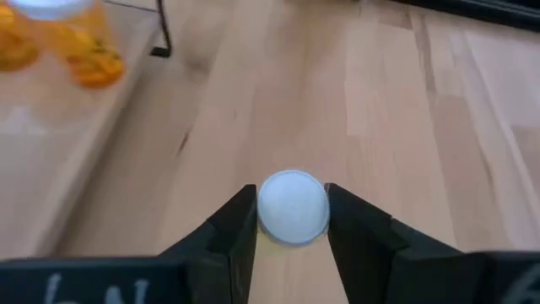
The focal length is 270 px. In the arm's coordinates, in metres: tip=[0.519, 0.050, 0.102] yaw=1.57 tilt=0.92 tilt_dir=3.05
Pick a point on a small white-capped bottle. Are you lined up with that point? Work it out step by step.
Small white-capped bottle: pixel (293, 207)
Spot straight below the gripper: (297, 196)
Gap right in the image ≈ -0.004 m
Gap up in the image ≈ -0.010 m
Image right, in the arm's axes = (cos(yaw), sin(yaw)) = (cos(1.57), sin(1.57)) = (0.001, 1.000)
Image up, in the arm's axes = (-sin(yaw), cos(yaw)) = (-1.000, 0.001)
Move = gap right × image right + gap up × image up = -0.004 × (0.001, 1.000) + (-0.010) × (-1.000, 0.001) = (0.010, -0.004) m
Target = tip + move = (0.519, 0.050) + (0.010, -0.004) = (0.529, 0.046) m
Distance to move = √(0.010² + (-0.004)²) = 0.011 m
Lined up (within 0.02 m)? 0.011 < 0.02, so yes
